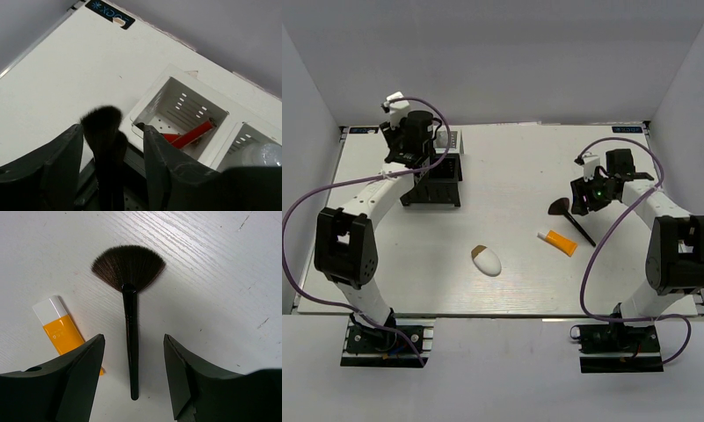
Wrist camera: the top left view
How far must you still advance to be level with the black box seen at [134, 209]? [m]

Roughly 0.009 m.

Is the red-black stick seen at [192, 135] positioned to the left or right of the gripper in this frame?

Right.

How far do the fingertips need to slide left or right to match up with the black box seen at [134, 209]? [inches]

Right 0.9 in.

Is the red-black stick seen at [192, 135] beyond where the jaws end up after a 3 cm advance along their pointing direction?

Yes.

